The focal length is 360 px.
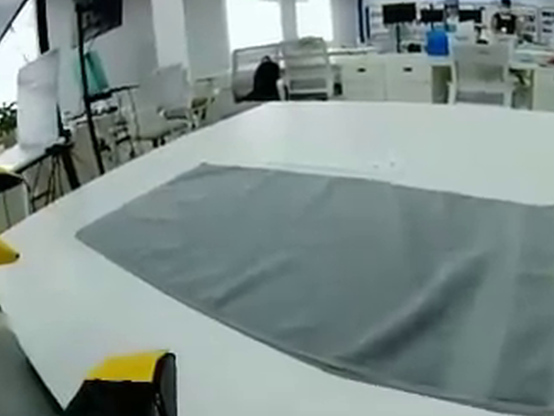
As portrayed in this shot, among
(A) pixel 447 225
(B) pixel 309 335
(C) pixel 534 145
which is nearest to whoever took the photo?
(B) pixel 309 335

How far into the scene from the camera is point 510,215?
40.5cm

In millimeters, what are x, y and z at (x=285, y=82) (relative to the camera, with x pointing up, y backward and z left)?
(1110, -3087, -43)

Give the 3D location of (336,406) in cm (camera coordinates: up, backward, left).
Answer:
(-14.8, -23.7, -3.6)

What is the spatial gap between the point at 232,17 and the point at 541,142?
19.010 ft

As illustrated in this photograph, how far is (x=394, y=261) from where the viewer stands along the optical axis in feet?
1.241

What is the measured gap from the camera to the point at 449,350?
255 millimetres

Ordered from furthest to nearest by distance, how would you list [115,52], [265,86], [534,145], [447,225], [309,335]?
[115,52]
[265,86]
[534,145]
[447,225]
[309,335]

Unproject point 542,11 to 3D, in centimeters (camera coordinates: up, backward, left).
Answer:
(364.0, -442.7, -452.9)

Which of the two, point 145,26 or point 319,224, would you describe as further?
point 145,26

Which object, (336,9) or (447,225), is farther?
(336,9)

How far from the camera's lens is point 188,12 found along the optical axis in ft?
13.283

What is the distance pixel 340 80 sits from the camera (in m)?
2.977

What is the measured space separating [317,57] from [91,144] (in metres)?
1.993

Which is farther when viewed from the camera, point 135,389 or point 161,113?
point 161,113

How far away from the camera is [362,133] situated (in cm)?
84.1

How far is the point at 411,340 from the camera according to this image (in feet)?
0.903

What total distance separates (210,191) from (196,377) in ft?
1.344

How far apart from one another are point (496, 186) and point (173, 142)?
90.1cm

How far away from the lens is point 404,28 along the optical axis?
5.257 m

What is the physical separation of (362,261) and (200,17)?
4.726 meters

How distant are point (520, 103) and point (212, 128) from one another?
2344 millimetres

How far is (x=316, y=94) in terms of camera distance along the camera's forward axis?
303.0 centimetres
